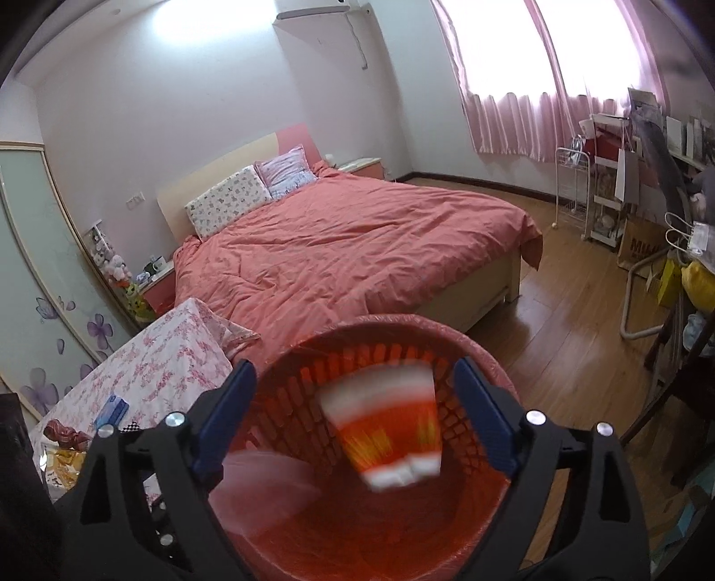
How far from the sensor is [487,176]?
2201 millimetres

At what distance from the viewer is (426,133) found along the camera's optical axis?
2493 millimetres

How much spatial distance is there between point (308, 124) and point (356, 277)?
216.8 centimetres

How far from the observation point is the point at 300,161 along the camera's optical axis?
86.27 inches

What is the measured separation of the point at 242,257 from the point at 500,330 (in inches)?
49.89

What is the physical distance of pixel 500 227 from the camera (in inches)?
33.82

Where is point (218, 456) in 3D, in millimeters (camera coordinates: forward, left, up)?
(73, 47, -56)

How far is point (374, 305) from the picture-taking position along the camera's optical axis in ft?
2.350

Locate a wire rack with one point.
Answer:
(571,188)

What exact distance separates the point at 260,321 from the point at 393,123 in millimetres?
2830

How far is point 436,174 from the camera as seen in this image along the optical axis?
9.016 feet

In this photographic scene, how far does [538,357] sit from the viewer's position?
892 millimetres

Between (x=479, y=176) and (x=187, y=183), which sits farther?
(x=479, y=176)

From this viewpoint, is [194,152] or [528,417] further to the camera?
[194,152]

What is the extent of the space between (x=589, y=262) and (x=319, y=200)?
1699 mm

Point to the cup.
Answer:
(389, 433)

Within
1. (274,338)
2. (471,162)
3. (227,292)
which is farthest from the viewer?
(471,162)

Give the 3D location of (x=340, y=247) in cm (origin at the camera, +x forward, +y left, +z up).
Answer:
(103.6, 5.9, 17.1)

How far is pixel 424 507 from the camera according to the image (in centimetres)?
27.5
